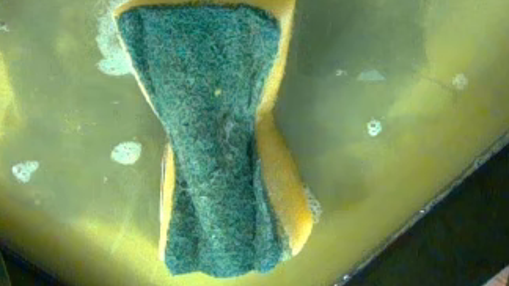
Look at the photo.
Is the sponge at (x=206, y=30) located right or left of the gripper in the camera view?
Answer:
left
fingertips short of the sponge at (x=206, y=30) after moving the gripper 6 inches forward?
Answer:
no
